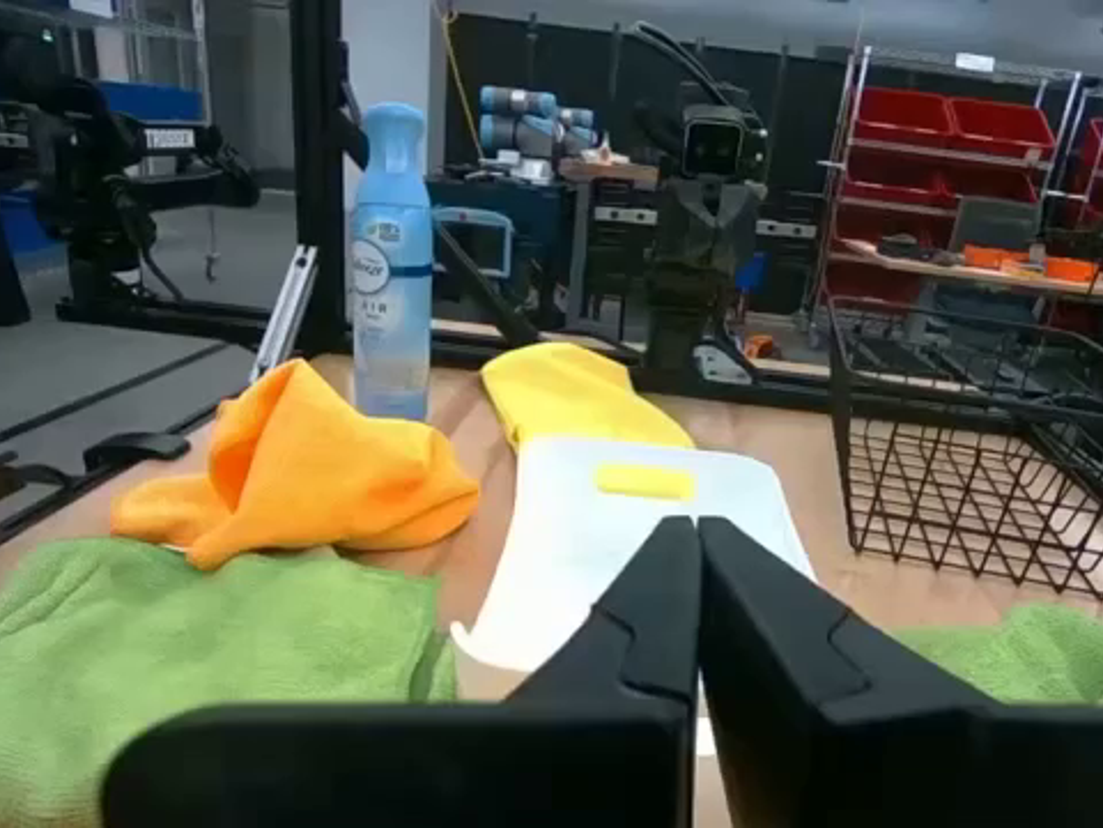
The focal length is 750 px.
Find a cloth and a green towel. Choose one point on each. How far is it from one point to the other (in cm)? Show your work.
Cloth: at (327, 474), depth: about 38.6 cm
Green towel: at (122, 640), depth: about 31.3 cm
Difference in the image plane: about 8.8 cm
Depth difference = 38.6 - 31.3 = 7.3 cm
Distance = sqrt(difference in the image plane^2 + depth difference^2) = sqrt(8.8^2 + 7.3^2) = 11.4 cm
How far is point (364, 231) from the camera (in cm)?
54.2
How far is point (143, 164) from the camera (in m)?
0.797
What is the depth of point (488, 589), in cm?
40.4
